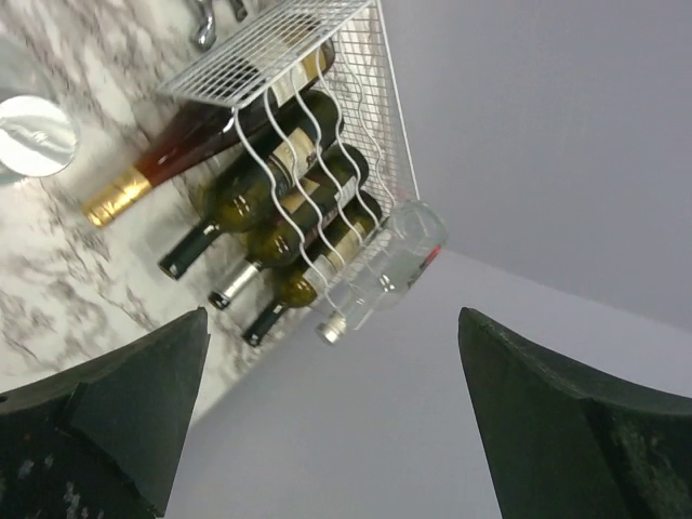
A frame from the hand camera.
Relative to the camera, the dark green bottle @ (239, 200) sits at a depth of 18.9 inches.
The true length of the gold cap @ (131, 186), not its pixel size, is 2.4 inches.
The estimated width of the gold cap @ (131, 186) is 1.0 inches.
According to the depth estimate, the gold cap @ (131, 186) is 15.8 inches from the camera.
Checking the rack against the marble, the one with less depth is the marble.
